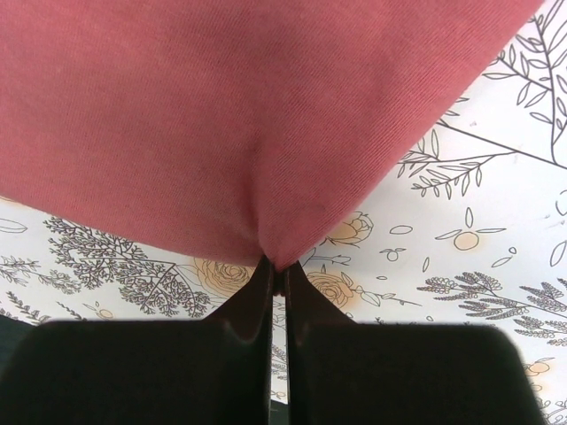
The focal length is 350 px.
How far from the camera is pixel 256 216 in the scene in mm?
130

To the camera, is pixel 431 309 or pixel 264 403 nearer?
pixel 264 403

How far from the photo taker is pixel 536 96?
0.328ft

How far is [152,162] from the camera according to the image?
0.12 meters

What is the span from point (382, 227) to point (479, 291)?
0.06 meters

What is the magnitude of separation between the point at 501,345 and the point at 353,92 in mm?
80

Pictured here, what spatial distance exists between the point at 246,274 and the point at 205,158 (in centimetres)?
6.3

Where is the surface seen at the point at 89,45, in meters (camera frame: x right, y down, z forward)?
(-0.056, -0.049, 0.099)

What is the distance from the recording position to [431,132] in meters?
0.11

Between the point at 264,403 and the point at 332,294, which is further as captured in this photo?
the point at 332,294

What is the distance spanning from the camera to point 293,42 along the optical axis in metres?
0.09

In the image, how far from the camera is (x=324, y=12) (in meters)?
0.09

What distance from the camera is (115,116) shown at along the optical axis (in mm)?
112

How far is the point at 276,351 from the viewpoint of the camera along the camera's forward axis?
3.07 inches

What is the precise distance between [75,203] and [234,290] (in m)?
0.08

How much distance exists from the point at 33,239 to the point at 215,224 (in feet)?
0.32

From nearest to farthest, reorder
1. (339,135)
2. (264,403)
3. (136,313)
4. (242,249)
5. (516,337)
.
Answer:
(264,403) < (339,135) < (242,249) < (516,337) < (136,313)

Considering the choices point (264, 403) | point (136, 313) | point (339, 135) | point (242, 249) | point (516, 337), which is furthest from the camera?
point (136, 313)

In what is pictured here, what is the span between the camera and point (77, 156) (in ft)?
0.40

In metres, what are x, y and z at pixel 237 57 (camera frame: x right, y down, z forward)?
(-0.013, -0.046, 0.099)

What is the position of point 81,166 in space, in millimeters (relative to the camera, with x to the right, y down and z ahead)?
(-73, -18, 124)

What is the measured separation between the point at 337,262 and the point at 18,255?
0.523ft

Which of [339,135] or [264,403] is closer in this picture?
[264,403]
